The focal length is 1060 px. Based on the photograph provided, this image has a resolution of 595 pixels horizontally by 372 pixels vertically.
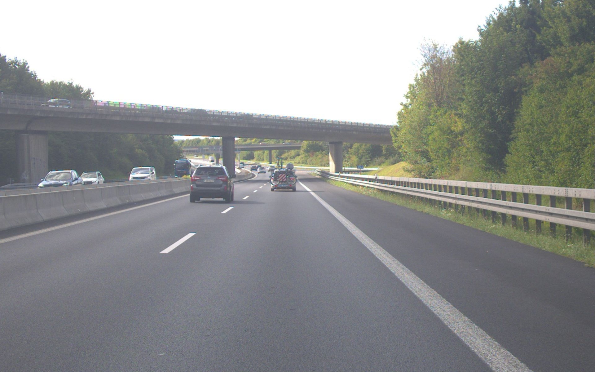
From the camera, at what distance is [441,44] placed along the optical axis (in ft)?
234

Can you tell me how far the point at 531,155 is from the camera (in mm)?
40660

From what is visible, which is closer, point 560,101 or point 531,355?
point 531,355

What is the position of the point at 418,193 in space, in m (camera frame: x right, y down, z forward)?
(5.94, 0.56, 51.27)

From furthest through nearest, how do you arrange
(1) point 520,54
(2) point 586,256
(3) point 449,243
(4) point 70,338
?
(1) point 520,54 → (3) point 449,243 → (2) point 586,256 → (4) point 70,338

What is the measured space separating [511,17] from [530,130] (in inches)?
498

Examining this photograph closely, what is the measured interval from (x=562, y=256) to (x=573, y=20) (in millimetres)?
24747

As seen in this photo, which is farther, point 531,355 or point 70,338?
point 70,338

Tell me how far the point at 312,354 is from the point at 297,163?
65.6 metres

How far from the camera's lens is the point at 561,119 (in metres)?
36.8

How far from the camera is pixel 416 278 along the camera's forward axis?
15060mm

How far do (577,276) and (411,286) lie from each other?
8.86 ft

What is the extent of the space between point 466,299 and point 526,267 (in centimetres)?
447

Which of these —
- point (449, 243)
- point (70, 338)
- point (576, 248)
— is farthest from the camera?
point (449, 243)

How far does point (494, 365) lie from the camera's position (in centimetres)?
837

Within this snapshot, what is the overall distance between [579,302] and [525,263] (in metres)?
5.31

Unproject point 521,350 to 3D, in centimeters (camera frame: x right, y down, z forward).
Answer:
(194, 144, 913)

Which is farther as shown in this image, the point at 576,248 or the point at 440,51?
the point at 440,51

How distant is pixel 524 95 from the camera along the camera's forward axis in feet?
145

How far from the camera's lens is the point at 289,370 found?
820 cm

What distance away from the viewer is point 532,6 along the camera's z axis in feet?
170

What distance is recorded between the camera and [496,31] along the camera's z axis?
52.0 m

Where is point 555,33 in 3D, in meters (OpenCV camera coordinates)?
(12.12, -6.90, 49.54)
